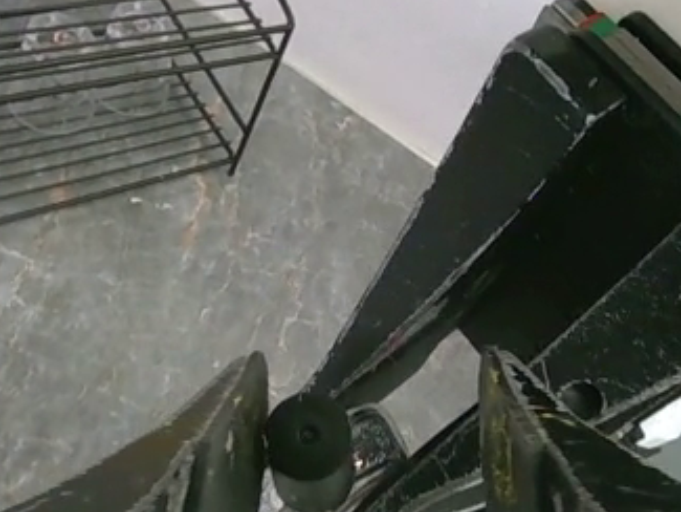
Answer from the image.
(1) How far away from the viewer does the point at 403,145 sit (meters)? Tell me briefly.
Solution: About 0.803 meters from the camera.
(2) Tell me by how much the point at 277,147 is farther from the camera than the point at 11,252. I need it in meters. Answer in a sentence.
Solution: The gap is 0.150 meters.
(3) In this picture, how far from the camera is the point at 304,3 (meters)? Tell me briefly.
Solution: Maybe 0.801 meters.
(4) In terms of distance to the camera, which is greater: the point at 212,236 or the point at 575,494? Tell me briefly.
Solution: Looks like the point at 212,236.
(5) depth from camera for the point at 332,219
I need it in meters. Tell me briefly.
Solution: Maybe 0.718 meters.
(6) Checking: how far is the point at 403,145 from the point at 11,252 (meters)? Tell me briefly.
Solution: Approximately 0.378 meters.
